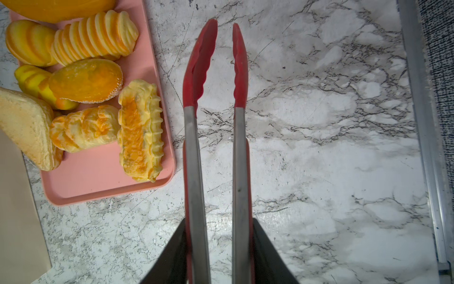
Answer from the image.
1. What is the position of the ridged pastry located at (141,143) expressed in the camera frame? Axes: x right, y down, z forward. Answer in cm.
[-11.6, 0.9, 23.2]
